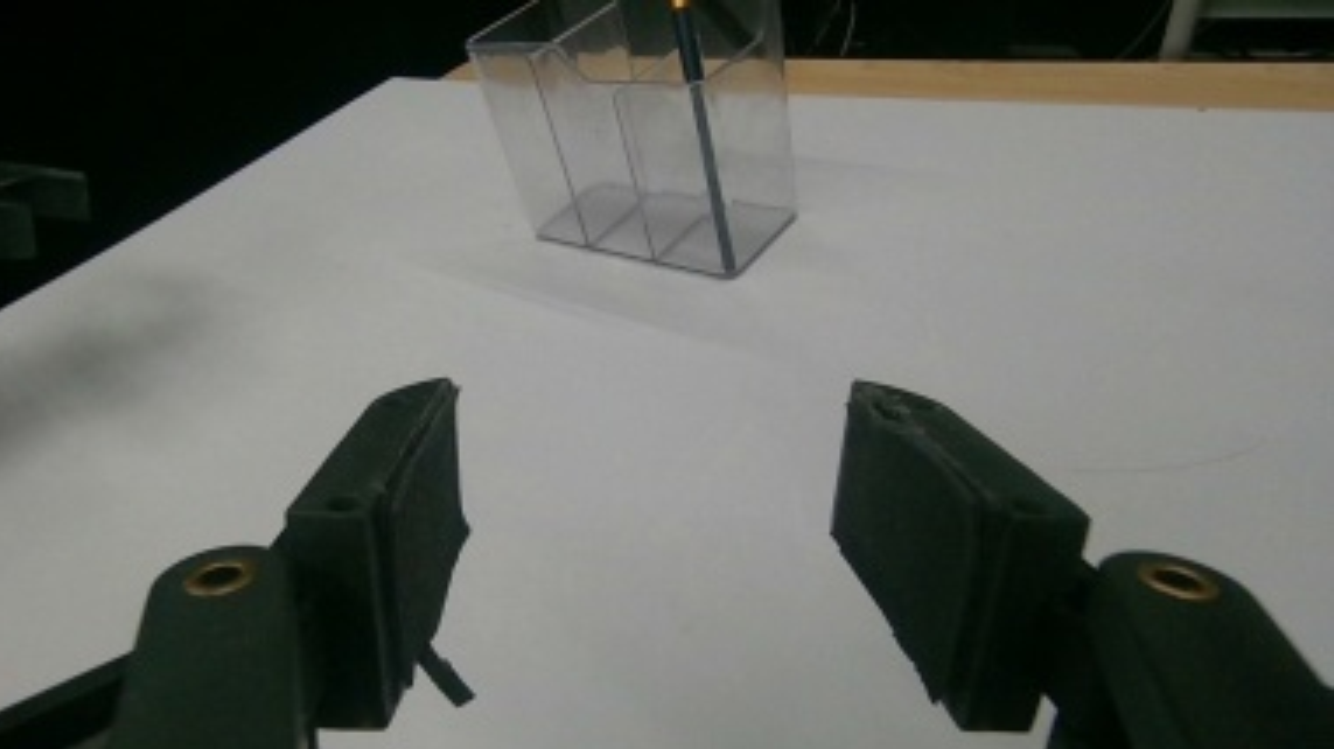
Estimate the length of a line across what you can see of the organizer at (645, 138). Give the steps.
Real span ≈ 13.3 cm
Edge pixels: (502, 138), (789, 138)
Span in the image = 789 - 502 = 287 px
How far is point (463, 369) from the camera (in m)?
0.334
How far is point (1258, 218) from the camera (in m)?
0.269
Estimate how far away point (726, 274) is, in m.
0.326
